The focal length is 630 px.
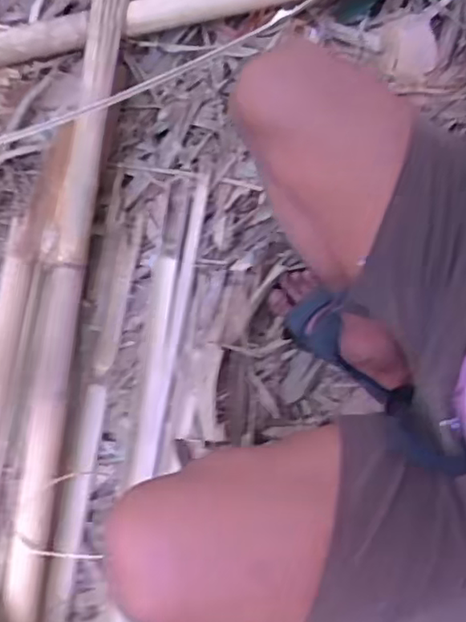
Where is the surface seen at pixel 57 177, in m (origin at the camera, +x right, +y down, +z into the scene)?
(-0.254, -0.193, 0.901)

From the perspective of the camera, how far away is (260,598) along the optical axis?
479 millimetres

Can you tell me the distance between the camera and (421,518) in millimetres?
515

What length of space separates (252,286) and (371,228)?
316 mm

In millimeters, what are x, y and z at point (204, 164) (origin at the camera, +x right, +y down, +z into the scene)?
(-43, -217, 923)

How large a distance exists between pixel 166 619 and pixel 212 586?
47mm

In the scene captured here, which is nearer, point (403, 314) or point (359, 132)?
point (359, 132)

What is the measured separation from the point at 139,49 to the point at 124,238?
284 millimetres

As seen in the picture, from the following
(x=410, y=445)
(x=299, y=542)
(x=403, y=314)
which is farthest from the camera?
(x=403, y=314)

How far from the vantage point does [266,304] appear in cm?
91.4

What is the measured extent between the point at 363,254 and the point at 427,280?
66mm

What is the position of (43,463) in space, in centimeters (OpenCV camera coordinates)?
(-23.6, 18.8, 81.3)

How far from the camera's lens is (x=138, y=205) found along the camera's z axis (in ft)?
3.052

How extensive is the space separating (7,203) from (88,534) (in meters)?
0.476

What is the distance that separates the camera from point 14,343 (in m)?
0.892

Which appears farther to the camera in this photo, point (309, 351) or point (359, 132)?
point (309, 351)

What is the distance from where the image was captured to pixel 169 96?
3.164 feet

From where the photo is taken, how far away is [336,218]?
60.8 cm

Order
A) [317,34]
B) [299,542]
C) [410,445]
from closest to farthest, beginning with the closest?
[299,542], [410,445], [317,34]

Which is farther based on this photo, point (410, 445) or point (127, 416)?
point (127, 416)

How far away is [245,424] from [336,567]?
15.10 inches

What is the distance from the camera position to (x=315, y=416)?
2.932ft

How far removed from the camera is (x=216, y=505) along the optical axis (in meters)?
0.513
